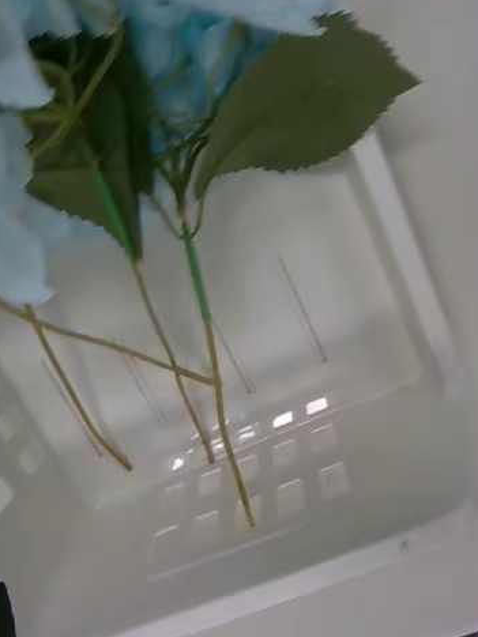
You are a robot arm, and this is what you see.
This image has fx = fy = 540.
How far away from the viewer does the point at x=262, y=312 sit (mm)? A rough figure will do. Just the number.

316

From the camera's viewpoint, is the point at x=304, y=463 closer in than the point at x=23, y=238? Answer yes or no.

No.

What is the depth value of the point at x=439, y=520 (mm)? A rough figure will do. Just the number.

226

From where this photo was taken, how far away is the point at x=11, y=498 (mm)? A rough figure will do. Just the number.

294

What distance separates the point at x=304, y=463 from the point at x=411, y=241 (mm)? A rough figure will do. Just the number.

135

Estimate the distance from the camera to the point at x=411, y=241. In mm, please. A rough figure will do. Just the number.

271

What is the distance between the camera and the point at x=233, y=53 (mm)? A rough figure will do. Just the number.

245

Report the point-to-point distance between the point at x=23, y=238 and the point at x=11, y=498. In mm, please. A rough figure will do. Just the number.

180

